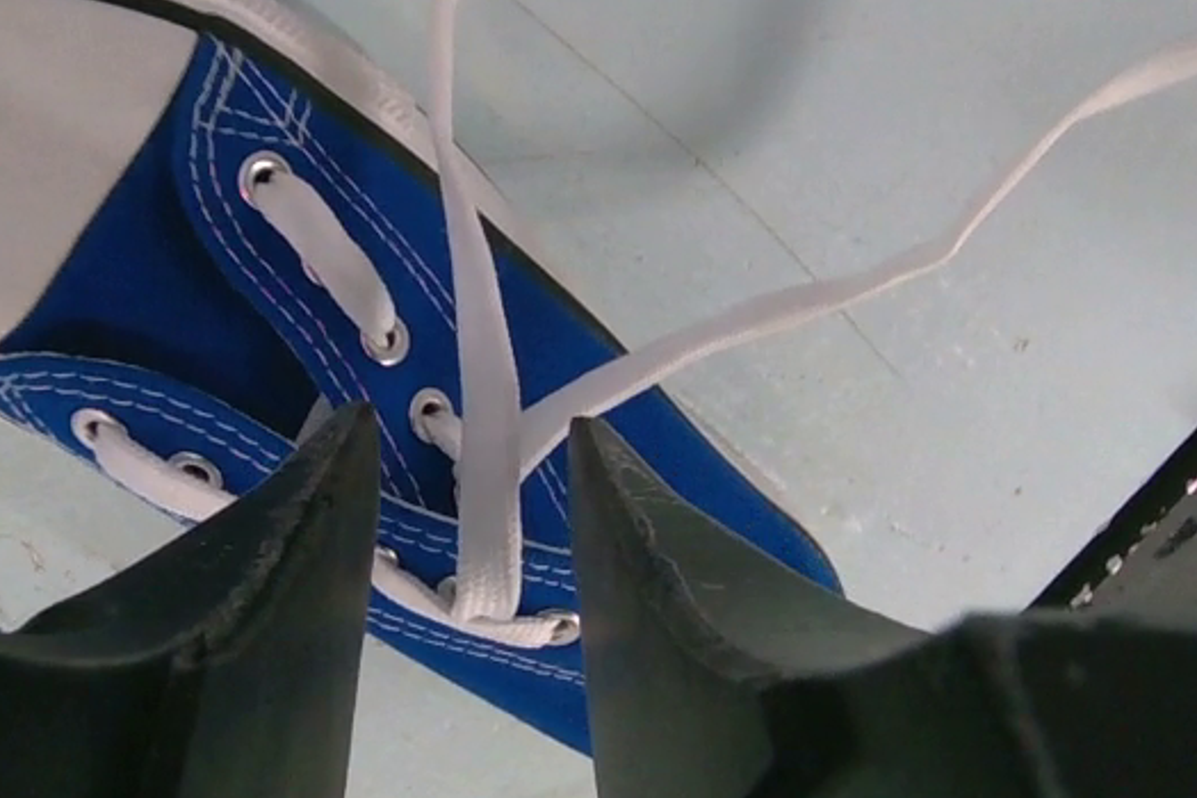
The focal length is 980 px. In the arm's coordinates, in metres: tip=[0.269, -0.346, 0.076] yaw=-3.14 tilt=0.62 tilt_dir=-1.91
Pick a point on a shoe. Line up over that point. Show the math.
Shoe: pixel (140, 208)
Spot straight below the gripper: (437, 386)
Error right in the image ≈ -0.045 m
Error up in the image ≈ 0.031 m
Image right, in the arm's axes = (cos(yaw), sin(yaw)) = (cos(-3.14), sin(-3.14)) = (-1.000, -0.002)
Image up, in the arm's axes = (-sin(yaw), cos(yaw)) = (0.002, -1.000)
Move = error right × image right + error up × image up = -0.045 × (-1.000, -0.002) + 0.031 × (0.002, -1.000) = (0.045, -0.031) m
Goal = tip + move = (0.269, -0.346) + (0.045, -0.031) = (0.314, -0.377) m
Distance to move = √(0.045² + (-0.031)²) = 0.055 m
Lined up already (within 0.02 m)? 0.055 ≥ 0.02, so no
